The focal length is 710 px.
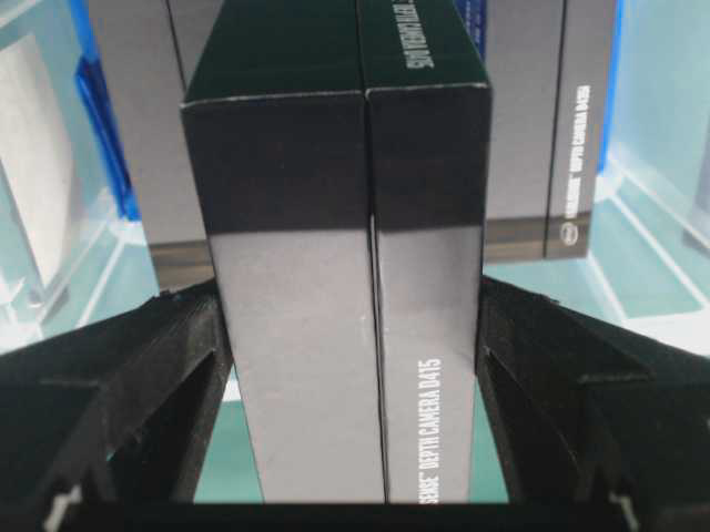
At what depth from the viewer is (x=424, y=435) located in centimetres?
15.4

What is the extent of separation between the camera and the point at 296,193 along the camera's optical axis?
11.7 centimetres

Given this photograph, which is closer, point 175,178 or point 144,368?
point 144,368

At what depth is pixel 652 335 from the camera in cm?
34.7

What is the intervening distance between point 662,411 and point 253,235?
69 mm

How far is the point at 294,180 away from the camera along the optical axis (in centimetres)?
11.5

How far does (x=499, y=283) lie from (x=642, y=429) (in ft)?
0.209

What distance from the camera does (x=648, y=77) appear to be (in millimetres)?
378

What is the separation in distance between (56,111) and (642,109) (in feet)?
1.003

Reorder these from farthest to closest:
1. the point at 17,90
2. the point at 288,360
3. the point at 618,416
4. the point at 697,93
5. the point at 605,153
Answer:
the point at 605,153 > the point at 697,93 > the point at 17,90 > the point at 288,360 > the point at 618,416

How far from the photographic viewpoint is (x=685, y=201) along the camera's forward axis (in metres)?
0.370

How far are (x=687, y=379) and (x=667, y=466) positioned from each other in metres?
0.017

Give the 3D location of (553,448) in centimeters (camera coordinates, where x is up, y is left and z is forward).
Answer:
(-3.3, -3.7, 12.4)

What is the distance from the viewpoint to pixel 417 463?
0.159m

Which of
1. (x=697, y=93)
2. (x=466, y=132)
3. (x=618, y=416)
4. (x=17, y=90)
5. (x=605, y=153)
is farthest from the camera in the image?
(x=605, y=153)

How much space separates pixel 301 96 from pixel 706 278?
0.307 metres

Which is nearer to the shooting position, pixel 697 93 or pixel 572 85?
pixel 572 85

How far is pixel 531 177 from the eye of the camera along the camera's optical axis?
0.323 meters

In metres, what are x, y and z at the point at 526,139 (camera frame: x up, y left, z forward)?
(0.054, -0.081, 0.312)

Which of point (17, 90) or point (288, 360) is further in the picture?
point (17, 90)

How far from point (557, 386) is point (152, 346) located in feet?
0.204

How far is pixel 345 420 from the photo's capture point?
0.150 m

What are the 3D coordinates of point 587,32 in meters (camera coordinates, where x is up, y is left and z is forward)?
(0.094, -0.101, 0.290)
